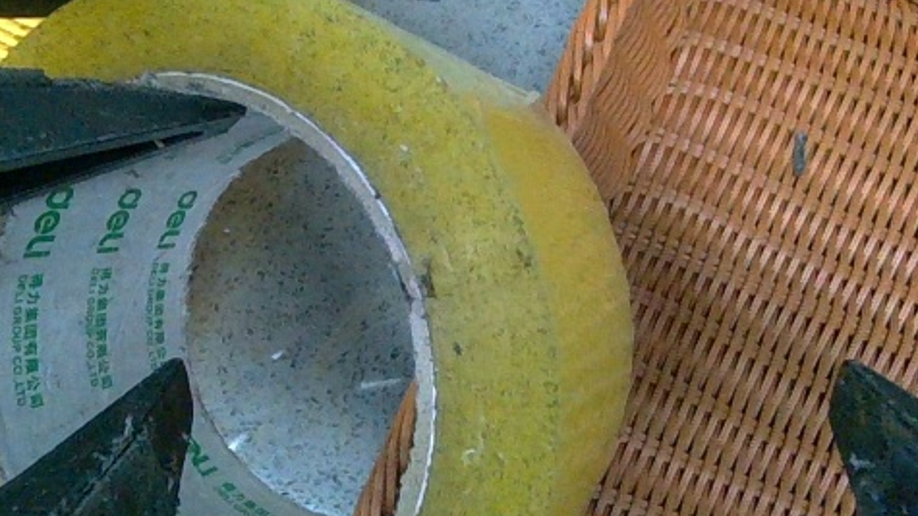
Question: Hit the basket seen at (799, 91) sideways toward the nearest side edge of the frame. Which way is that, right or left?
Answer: right

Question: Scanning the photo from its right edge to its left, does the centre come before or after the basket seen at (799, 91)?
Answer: after

